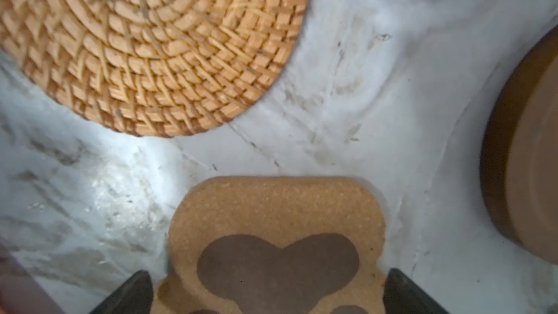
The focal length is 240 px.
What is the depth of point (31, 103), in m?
0.09
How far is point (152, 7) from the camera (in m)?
0.08
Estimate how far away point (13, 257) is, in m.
0.10
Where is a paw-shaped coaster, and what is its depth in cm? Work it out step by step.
Position in the image: (272, 289)
Opposite edges: (174, 269), (377, 269)
Apparent span = 377 - 174 = 203 px
Actual span ≈ 8.7 cm
Depth = focal length * actual span / apparent span = 240 * 8.7 / 203 = 10.3 cm
